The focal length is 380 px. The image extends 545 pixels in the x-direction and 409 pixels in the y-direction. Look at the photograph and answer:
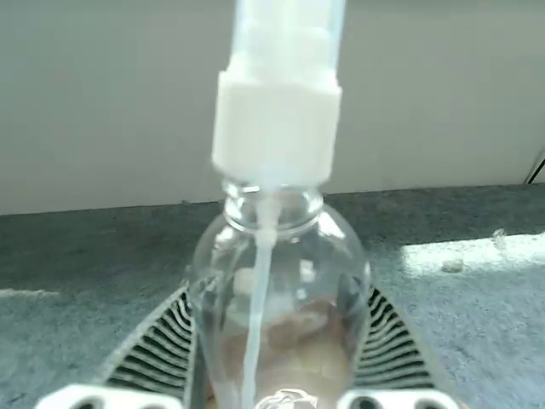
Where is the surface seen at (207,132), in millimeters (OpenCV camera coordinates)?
(-75, -72, 381)

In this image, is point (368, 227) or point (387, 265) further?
point (368, 227)

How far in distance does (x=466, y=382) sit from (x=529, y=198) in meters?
0.272

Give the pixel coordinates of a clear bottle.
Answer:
[281, 290]

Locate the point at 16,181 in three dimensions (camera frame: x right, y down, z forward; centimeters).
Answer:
(-26.4, -2.3, 38.3)

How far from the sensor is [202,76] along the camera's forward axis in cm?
34.9

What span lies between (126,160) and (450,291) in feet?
1.073

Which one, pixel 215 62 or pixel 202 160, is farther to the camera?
pixel 202 160

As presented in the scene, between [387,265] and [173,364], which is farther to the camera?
[387,265]

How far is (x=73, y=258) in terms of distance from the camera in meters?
0.349

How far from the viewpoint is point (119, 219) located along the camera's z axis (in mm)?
396

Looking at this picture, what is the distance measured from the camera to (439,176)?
0.450 m

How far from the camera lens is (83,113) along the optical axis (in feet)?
1.165

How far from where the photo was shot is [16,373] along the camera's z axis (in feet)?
0.846

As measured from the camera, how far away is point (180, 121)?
371 mm

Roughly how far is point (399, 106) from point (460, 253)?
0.156 metres

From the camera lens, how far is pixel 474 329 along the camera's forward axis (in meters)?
0.294

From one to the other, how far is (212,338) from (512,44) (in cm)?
40.5
